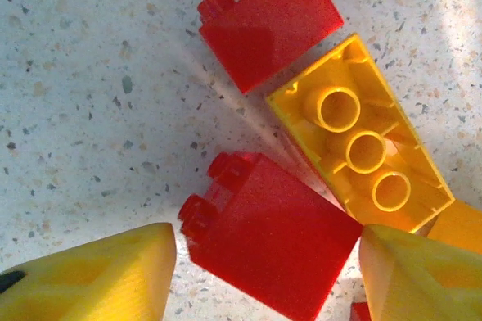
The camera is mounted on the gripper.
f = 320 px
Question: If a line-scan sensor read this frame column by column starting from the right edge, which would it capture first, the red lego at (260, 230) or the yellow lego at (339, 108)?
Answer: the yellow lego

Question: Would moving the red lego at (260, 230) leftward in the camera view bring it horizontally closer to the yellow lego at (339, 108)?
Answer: no

